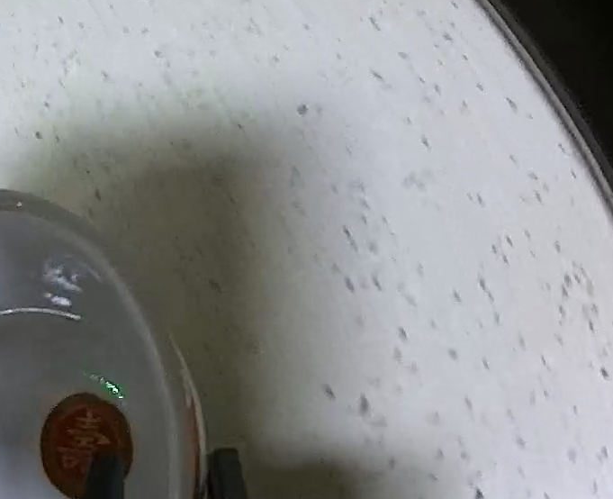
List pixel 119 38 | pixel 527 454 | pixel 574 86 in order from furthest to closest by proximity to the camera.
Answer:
pixel 119 38 → pixel 574 86 → pixel 527 454

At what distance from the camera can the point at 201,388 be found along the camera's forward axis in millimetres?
120

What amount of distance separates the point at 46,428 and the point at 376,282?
0.09m

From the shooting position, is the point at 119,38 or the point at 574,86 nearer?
the point at 574,86

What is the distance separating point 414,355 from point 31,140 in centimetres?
12.5

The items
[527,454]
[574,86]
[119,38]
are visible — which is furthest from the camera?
[119,38]

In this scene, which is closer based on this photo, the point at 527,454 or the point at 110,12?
the point at 527,454

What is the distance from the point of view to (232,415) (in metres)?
0.12

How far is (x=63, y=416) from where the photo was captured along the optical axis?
126mm

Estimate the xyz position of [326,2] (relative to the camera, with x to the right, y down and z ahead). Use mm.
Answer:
(9, -71, 150)

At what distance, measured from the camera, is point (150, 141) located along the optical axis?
14.4cm

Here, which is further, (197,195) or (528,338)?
(197,195)

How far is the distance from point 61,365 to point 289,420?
0.06 m

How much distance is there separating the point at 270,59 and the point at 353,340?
0.256ft

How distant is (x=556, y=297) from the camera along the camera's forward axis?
0.11 metres

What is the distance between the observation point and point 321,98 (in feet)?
0.46

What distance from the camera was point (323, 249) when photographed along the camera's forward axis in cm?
12.6

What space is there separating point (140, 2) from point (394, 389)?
0.457ft

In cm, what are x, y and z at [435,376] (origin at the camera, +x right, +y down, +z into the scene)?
(2.8, 2.5, 11.3)

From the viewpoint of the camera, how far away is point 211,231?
0.434ft

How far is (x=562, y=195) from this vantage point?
0.12m

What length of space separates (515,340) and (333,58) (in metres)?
0.08

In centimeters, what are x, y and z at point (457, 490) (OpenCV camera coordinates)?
(3.4, 4.8, 10.5)
